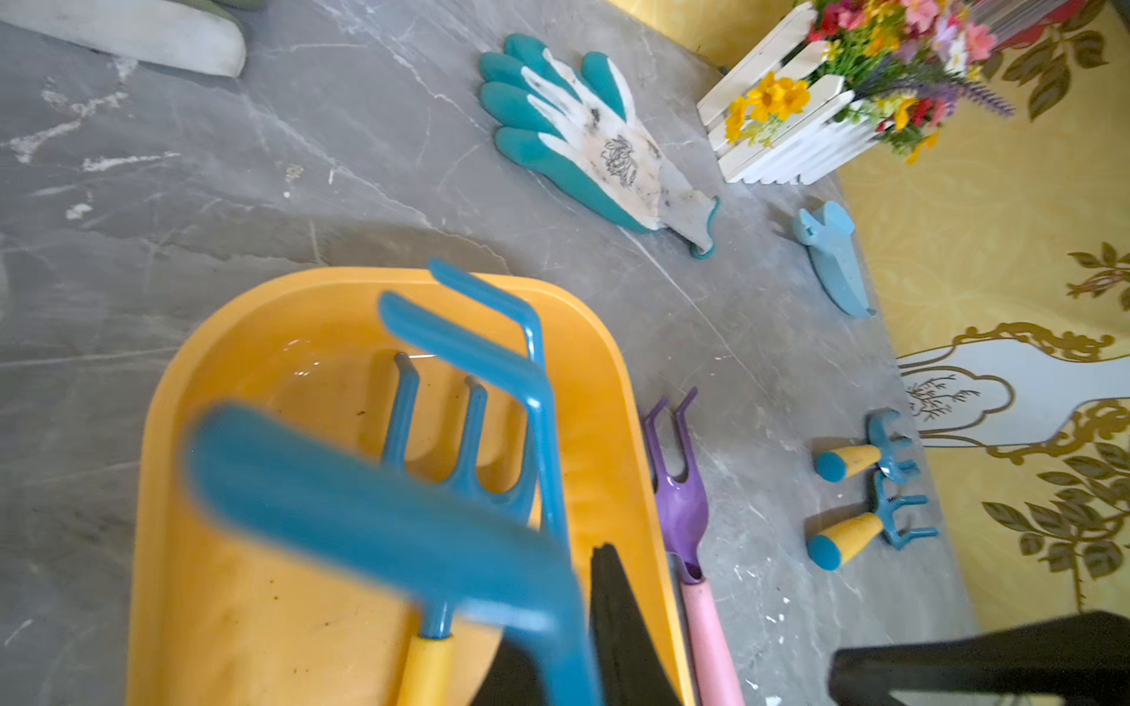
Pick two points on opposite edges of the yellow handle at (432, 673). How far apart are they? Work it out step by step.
Real size ≈ 1.9 cm
Opposite edges: (403, 668), (450, 676)
Size in the image = √((450 − 403)² + (676 − 668)²) = 48 px
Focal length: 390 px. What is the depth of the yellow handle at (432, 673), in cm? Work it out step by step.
Distance from the camera = focal length × real size / size in the image = 390 × 1.9 / 48 = 15.4 cm
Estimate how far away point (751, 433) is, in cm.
33.3
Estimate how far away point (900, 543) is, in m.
0.405
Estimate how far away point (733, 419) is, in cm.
32.6
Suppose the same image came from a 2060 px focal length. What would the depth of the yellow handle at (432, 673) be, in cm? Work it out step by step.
Distance from the camera = focal length × real size / size in the image = 2060 × 1.9 / 48 = 81.5 cm
